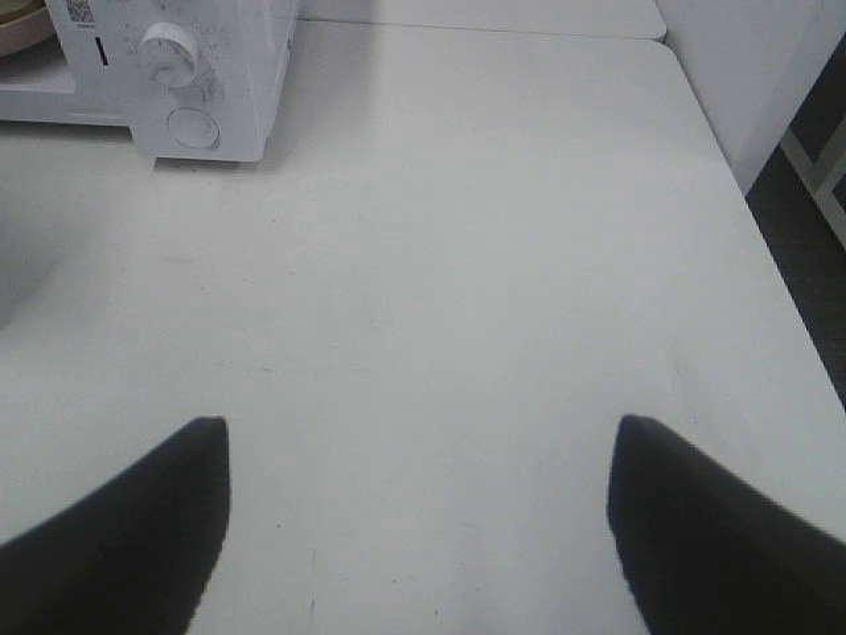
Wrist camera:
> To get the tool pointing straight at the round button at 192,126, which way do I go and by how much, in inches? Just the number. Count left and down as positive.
[6.3, -0.5]
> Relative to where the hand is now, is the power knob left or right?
left
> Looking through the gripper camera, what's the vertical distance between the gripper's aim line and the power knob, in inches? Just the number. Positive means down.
-2.6
